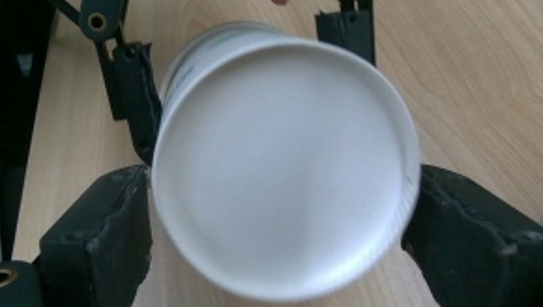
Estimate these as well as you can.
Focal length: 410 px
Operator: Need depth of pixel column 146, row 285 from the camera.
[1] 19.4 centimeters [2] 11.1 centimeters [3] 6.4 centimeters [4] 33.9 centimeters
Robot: [1]
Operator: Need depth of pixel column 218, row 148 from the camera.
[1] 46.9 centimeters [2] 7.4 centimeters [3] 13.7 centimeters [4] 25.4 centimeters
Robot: [2]
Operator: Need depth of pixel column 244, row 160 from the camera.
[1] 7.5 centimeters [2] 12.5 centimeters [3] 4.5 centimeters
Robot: [1]
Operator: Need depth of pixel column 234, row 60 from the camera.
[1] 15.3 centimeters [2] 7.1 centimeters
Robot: [2]
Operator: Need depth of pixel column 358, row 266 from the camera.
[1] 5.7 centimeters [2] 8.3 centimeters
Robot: [2]
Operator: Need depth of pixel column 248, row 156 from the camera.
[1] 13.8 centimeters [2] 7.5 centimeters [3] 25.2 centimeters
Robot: [2]
